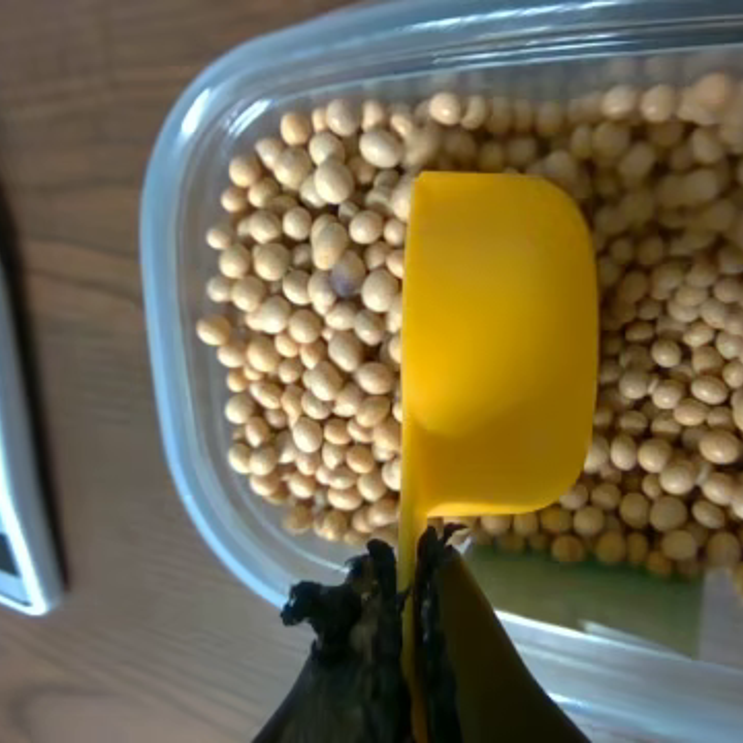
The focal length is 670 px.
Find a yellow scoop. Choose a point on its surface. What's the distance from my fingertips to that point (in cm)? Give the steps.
Where the fingertips would meet: at (386, 614), depth ≈ 9.5 cm
Yellow scoop: at (502, 341), depth ≈ 10.1 cm
Forward = object depth - fingertip depth = 10.1 - 9.5 = 0.6 cm
Right of the fingertips ≈ 1.7 cm
Down from the fingertips ≈ -3.9 cm
Distance = √(forward² + right² + down²) = √(0.6² + 1.7² + (-3.9)²) = 4.3 cm
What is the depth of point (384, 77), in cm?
12.1
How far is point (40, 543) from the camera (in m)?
0.292
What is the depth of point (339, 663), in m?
0.069
